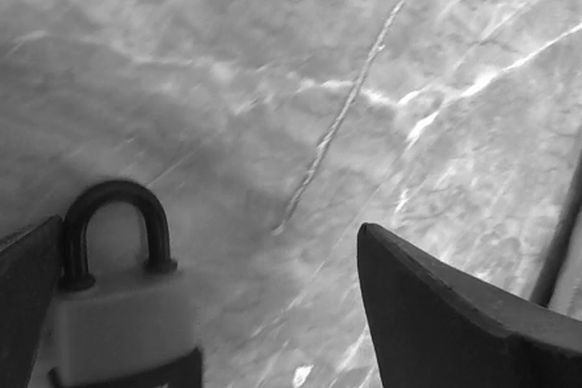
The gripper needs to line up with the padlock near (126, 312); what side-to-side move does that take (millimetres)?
left: 23

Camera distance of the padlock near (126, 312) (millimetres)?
148

